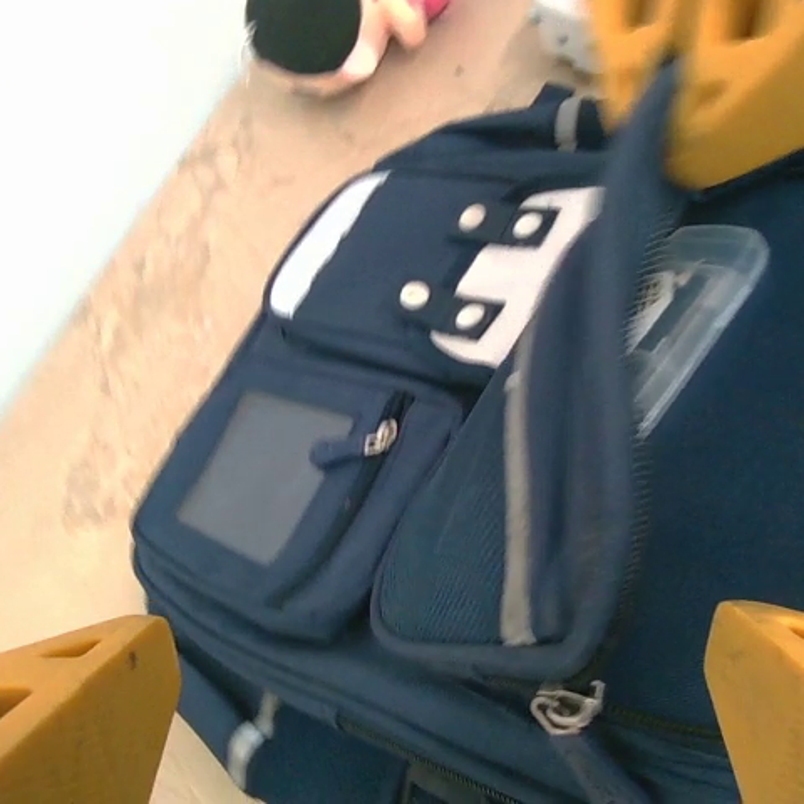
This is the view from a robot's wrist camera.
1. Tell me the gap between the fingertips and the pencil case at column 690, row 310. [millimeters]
184
